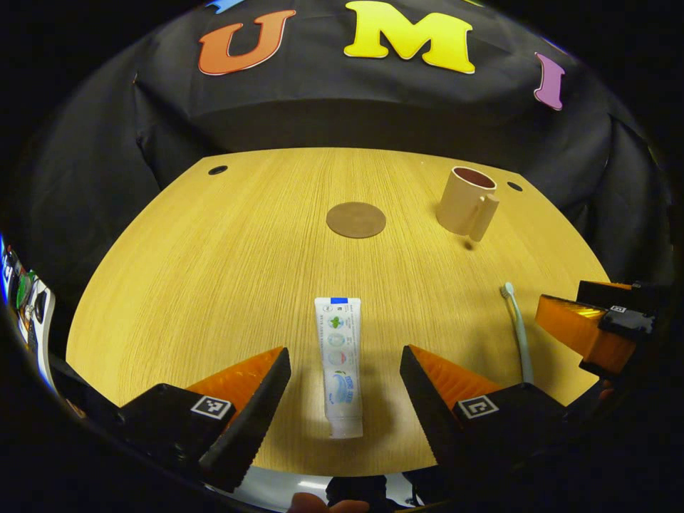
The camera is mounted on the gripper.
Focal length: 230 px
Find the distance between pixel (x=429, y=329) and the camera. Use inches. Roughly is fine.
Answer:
8 inches
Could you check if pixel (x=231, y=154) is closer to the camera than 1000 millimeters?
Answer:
yes
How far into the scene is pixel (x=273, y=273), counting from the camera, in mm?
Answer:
265 millimeters
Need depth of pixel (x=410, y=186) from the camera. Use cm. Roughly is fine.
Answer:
43 centimeters
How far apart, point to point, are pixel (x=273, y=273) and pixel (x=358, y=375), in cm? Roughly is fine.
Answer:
17 centimeters
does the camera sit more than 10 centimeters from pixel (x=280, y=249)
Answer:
yes
